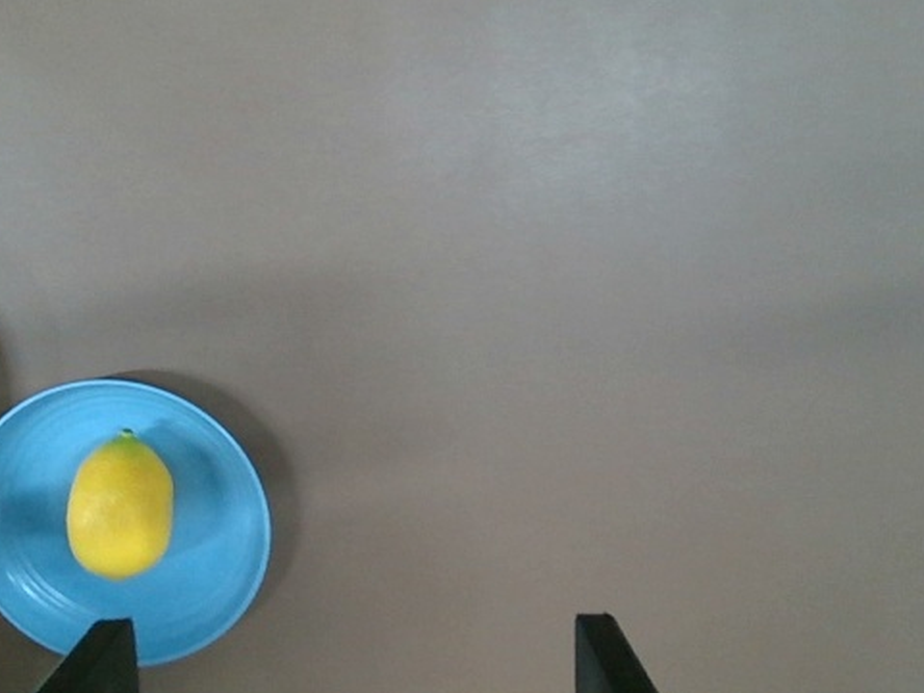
- left or right of the gripper, the lemon near (118, 516)?
a) right
b) left
- b
- how far left-right is the plate near (195, 593) relative to the hand
a) 12.8 centimetres right
b) 12.8 centimetres left
- b
- How far must I push the gripper forward so the fingertips line up with the lemon near (118, 516)?
a) 26.6 centimetres
b) 13.7 centimetres
- a
- How far must the jaws travel forward to reach the level of the plate near (195, 593)?
a) 60.9 centimetres
b) 32.2 centimetres
- b
